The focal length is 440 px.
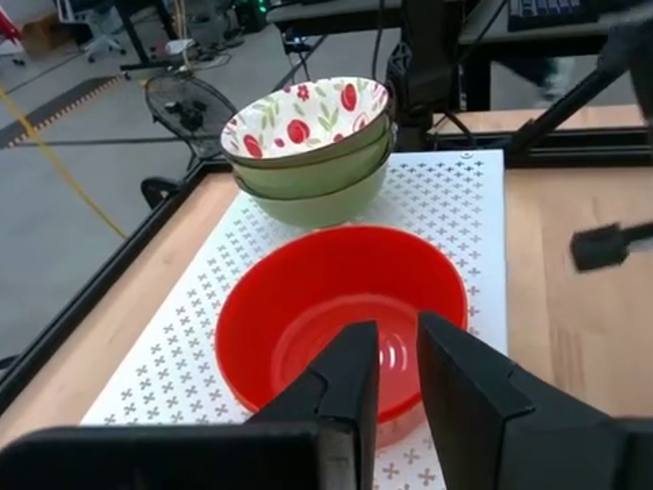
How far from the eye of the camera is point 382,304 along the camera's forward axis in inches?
10.17

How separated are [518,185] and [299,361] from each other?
17.74 inches

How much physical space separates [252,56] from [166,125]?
1.96 metres

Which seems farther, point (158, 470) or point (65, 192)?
point (65, 192)

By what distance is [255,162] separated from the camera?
0.28m

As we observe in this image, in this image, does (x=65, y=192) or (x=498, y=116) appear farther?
(x=65, y=192)

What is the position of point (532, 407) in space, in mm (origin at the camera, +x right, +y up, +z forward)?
(28, -23, 59)

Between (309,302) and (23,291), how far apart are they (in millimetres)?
2375

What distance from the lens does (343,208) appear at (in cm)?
29.6

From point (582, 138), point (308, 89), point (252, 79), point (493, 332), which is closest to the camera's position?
point (493, 332)

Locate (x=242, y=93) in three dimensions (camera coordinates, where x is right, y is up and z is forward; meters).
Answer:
(-0.666, 1.212, 3.568)

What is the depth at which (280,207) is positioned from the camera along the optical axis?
294 mm

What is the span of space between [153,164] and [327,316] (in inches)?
115.91

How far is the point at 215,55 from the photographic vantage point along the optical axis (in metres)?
4.51

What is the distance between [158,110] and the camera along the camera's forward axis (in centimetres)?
255.1

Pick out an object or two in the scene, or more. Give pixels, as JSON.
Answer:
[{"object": "plain red mini bowl", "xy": [340, 320]}]

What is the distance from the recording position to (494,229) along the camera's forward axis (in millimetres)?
300

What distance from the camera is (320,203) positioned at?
0.941 ft
